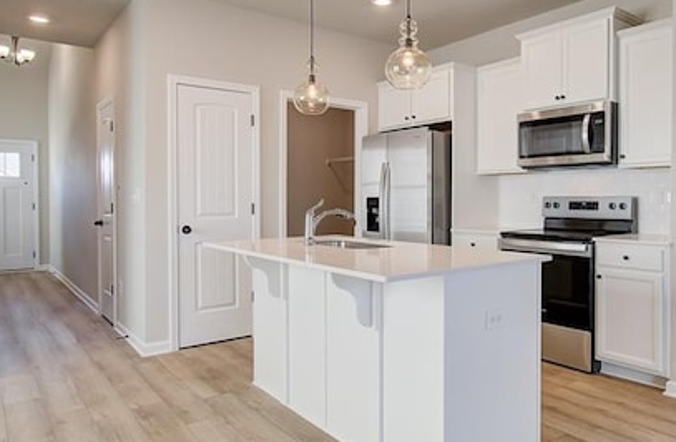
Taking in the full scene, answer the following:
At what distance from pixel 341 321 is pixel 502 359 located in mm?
779

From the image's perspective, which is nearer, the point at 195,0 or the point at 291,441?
the point at 291,441

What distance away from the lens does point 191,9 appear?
167 inches

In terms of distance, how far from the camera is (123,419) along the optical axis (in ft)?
9.76

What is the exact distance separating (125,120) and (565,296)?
373 cm

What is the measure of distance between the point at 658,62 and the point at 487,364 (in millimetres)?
2398

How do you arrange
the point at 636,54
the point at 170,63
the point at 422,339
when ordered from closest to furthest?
the point at 422,339 → the point at 636,54 → the point at 170,63

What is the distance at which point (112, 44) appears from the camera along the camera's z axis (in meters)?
5.00

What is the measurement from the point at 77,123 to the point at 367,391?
593 centimetres

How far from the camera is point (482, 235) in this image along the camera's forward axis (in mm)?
4188

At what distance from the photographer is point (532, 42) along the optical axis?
388 cm

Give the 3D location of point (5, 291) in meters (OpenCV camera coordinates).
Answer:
(-4.07, 0.87, 7.04)

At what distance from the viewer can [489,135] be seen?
446cm

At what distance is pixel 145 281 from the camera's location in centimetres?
415

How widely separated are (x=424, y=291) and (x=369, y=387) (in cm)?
60

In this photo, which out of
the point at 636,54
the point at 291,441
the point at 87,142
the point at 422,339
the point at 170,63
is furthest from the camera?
the point at 87,142

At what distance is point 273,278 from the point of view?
3175 mm

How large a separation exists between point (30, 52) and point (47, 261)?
342 centimetres

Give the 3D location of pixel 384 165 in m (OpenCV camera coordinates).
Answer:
(0.44, -0.51, 4.82)

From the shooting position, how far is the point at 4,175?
28.9ft

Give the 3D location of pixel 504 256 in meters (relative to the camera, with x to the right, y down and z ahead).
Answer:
(0.73, 0.16, 2.27)

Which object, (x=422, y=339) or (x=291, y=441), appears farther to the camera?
(x=291, y=441)

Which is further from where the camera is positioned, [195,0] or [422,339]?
[195,0]
